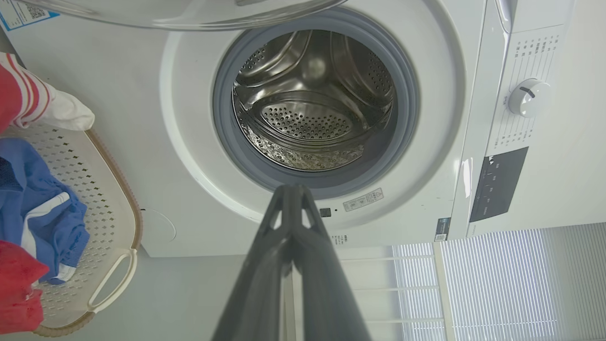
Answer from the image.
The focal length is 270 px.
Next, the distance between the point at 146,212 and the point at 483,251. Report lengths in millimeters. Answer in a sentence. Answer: The real-world distance between the point at 146,212 and the point at 483,251 is approximately 1751 mm.
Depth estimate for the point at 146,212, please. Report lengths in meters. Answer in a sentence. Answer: The range from the camera to the point at 146,212 is 0.591 m.
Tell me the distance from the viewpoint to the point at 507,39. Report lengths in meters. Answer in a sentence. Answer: The z-distance from the camera to the point at 507,39 is 0.375 m.
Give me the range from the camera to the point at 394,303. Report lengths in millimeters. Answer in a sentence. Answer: From where the picture was taken, the point at 394,303 is about 1585 mm away.
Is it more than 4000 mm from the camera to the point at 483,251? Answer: No
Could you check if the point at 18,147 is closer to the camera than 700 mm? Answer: Yes
